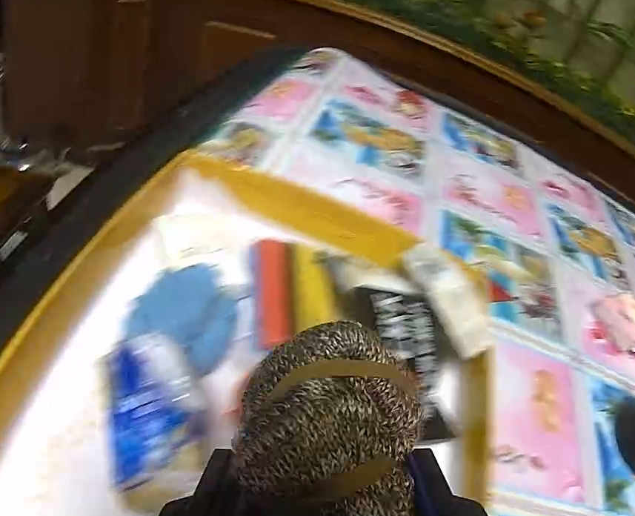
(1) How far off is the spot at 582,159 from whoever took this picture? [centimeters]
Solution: Approximately 126.4cm.
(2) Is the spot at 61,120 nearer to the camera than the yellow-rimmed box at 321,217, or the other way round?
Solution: The yellow-rimmed box at 321,217.
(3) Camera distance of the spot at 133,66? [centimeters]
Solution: Approximately 133.9cm.
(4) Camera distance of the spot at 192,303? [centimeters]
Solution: Approximately 21.8cm.
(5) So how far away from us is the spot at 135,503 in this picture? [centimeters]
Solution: Approximately 15.6cm.
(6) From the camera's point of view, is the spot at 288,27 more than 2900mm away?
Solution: Nope.
